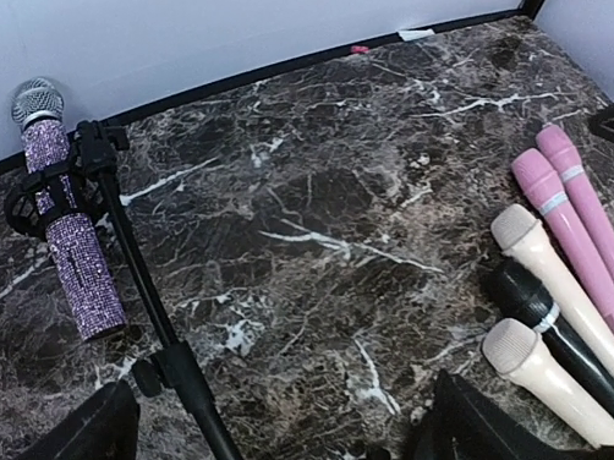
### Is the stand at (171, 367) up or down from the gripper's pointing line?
Move the gripper down.

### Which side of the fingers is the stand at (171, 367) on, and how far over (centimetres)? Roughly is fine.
It's 6 centimetres left.

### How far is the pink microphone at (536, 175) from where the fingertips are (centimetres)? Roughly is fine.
Around 40 centimetres to the pink microphone at (536, 175).

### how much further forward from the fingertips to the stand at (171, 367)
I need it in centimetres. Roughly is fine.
Around 9 centimetres forward.

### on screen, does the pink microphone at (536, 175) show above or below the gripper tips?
The pink microphone at (536, 175) appears above the gripper tips in the 2D image.

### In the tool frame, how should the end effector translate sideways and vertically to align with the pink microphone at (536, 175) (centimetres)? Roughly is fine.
You'd move 27 centimetres right and 6 centimetres down.

